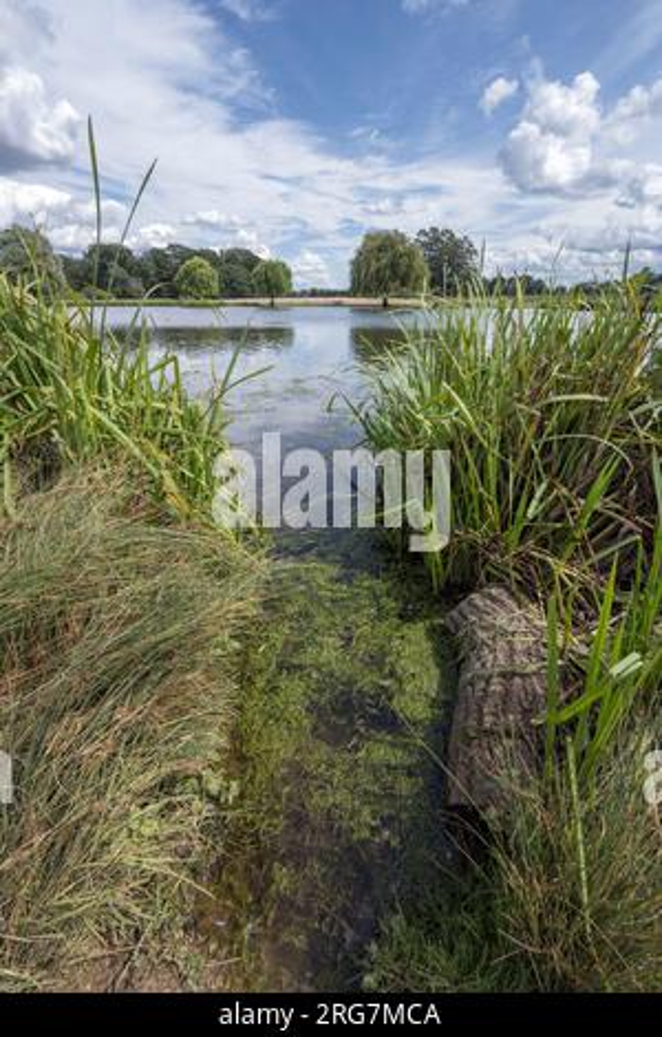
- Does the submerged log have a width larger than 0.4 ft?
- Yes
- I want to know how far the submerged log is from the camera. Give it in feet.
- 6.8 ft
